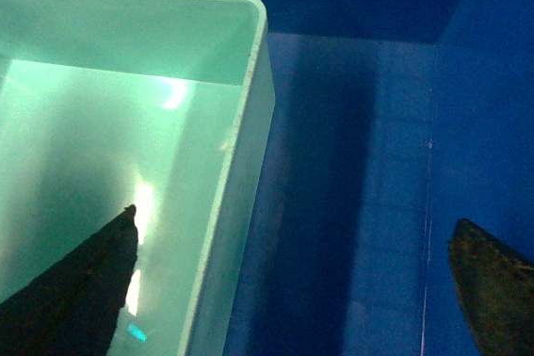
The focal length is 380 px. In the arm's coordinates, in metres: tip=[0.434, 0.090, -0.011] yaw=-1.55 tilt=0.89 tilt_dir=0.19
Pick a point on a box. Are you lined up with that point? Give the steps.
Box: at (103, 99)
Spot straight below the gripper: (320, 254)
Offset right in the image ≈ -0.168 m
Offset up in the image ≈ 0.120 m
Image right, in the arm's axes = (cos(yaw), sin(yaw)) = (cos(-1.55), sin(-1.55)) = (0.021, -1.000)
Image up, in the arm's axes = (-sin(yaw), cos(yaw)) = (1.000, 0.021)
Move = offset right · image right + offset up · image up = -0.168 · (0.021, -1.000) + 0.120 · (1.000, 0.021) = (0.116, 0.171) m
Goal = tip + move = (0.434, 0.090) + (0.116, 0.171) = (0.550, 0.261) m
Length of the move = √(0.116² + 0.171²) = 0.207 m
Lined up (within 0.02 m)? 0.207 ≥ 0.02, so no
